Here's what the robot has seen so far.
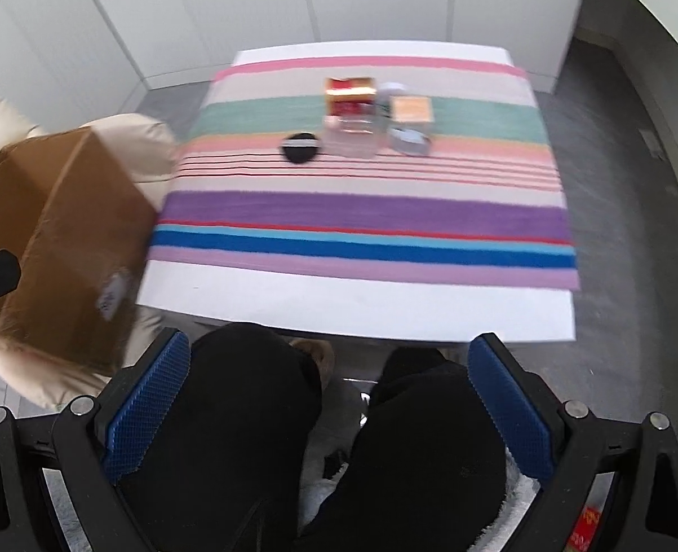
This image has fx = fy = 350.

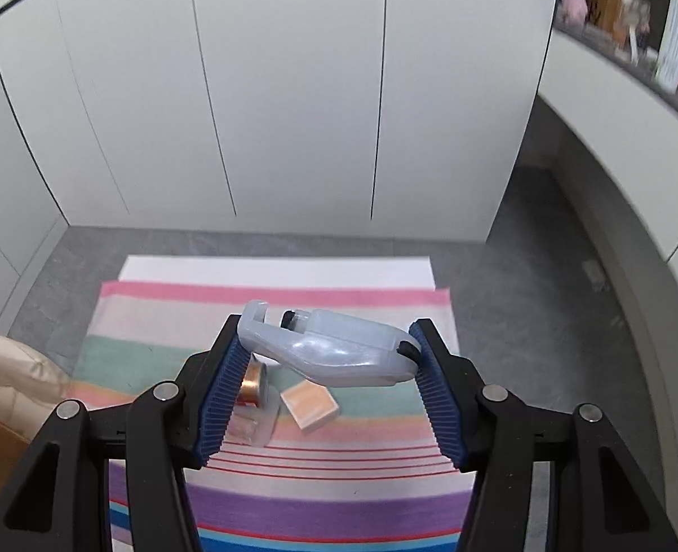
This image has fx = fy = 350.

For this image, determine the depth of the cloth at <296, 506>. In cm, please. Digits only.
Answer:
33.9
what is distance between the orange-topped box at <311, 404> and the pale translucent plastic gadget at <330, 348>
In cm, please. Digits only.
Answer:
31.3
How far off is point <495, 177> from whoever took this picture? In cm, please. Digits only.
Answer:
98.1
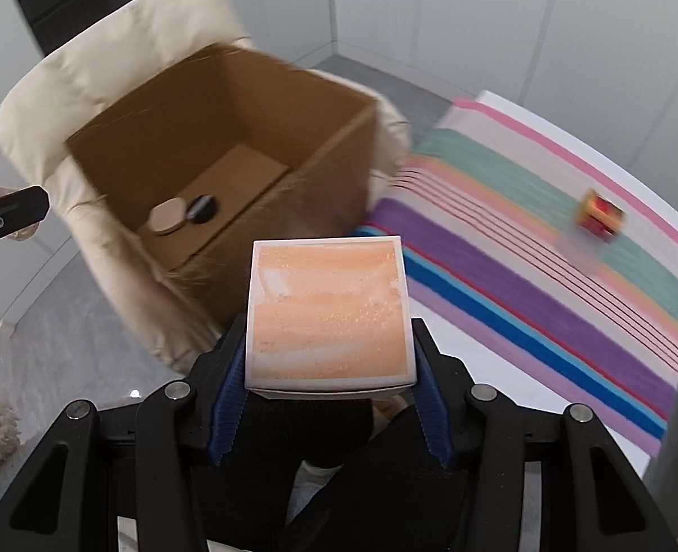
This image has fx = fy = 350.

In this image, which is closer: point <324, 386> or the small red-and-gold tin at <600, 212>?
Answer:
point <324, 386>
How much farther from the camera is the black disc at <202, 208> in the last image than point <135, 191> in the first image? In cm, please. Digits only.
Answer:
8.9
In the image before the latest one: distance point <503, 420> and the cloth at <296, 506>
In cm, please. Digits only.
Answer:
37.1
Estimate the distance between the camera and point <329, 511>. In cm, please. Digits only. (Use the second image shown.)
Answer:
33.7
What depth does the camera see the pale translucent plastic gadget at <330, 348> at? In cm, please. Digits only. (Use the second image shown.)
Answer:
9.3
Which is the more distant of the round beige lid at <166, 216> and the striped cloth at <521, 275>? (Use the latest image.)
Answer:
round beige lid
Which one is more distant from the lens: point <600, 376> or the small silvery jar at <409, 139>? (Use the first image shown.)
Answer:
point <600, 376>
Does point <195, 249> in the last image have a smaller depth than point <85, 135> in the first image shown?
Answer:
No
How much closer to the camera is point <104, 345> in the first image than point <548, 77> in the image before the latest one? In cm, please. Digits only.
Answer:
27.9
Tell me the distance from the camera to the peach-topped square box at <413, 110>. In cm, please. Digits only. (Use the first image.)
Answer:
41.1
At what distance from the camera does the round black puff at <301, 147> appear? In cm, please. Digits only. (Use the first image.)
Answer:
45.1
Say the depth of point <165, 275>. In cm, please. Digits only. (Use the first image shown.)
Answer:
42.0
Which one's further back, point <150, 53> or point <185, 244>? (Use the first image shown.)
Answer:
point <150, 53>
